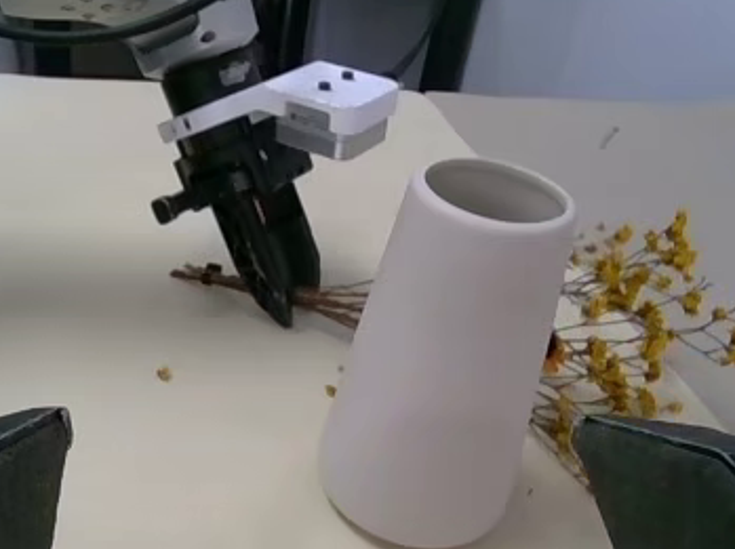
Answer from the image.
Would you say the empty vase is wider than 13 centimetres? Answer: nope
